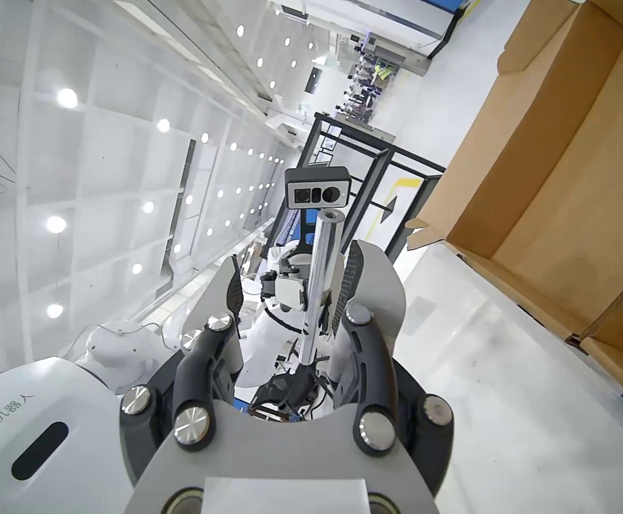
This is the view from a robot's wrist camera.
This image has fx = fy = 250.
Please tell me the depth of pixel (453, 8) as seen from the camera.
About 95.0 in.
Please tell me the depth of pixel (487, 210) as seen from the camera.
About 12.7 in.
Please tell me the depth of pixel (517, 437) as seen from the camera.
About 8.7 in.
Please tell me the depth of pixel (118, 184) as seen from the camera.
About 123.6 in.
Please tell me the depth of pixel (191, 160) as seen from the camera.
About 160.7 in.
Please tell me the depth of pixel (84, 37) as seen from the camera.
About 81.3 in.
